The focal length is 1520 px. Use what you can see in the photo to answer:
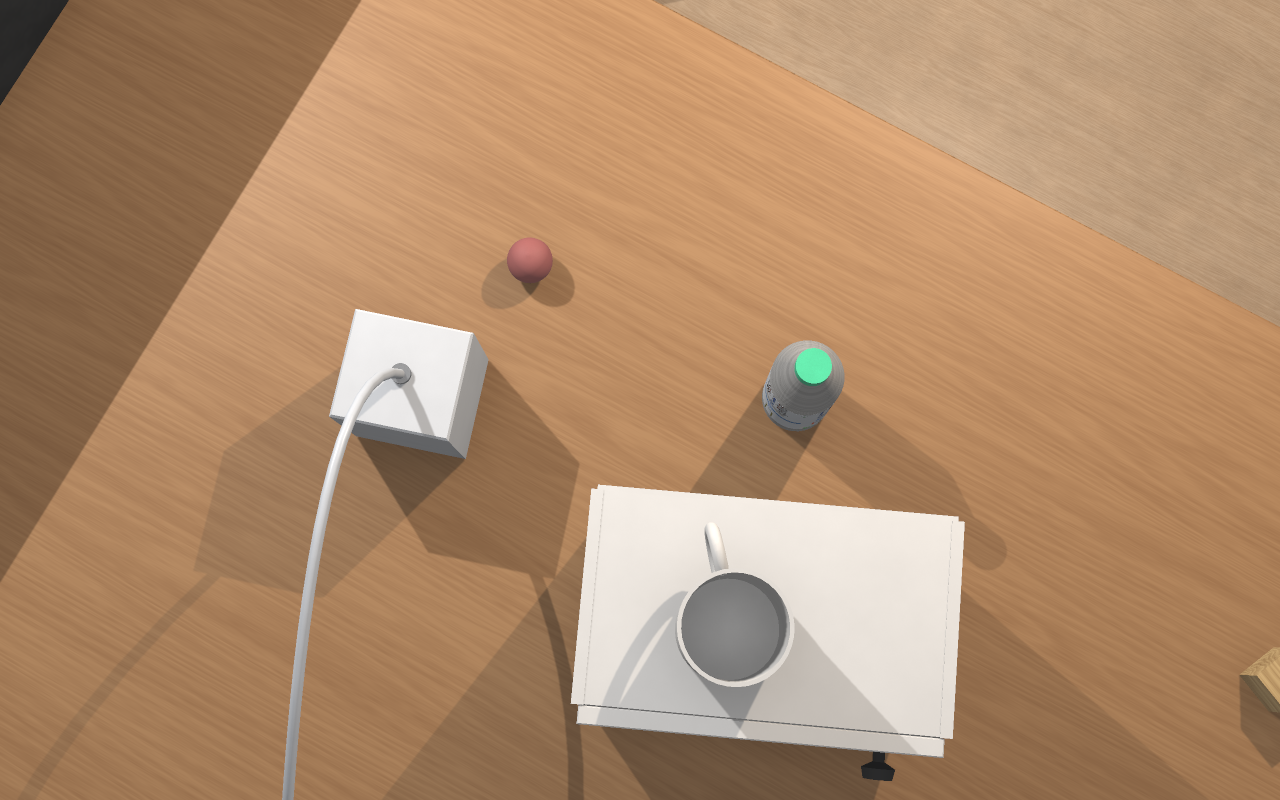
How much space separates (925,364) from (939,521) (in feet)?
1.00

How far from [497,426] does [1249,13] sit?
139.7 centimetres

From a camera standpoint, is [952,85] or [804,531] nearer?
[804,531]

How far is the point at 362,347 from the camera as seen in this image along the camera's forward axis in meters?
1.30

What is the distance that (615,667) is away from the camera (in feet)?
3.71

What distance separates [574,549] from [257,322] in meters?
0.37

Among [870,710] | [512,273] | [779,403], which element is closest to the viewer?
[870,710]

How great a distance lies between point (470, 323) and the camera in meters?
1.43

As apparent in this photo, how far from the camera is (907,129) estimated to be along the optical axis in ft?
7.09

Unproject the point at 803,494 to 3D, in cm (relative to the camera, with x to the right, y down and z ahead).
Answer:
(15.1, 8.7, 140.3)

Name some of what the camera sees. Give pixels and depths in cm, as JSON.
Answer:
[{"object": "ball", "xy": [529, 260], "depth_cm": 139.8}]

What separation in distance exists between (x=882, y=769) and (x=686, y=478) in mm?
327

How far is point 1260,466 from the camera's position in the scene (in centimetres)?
140.3

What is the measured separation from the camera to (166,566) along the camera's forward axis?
4.583 ft

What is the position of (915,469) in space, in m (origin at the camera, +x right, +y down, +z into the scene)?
(0.256, 0.064, 1.406)

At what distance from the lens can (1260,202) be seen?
213.8 centimetres

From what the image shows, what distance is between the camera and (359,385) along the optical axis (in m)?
1.30

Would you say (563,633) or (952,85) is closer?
(563,633)
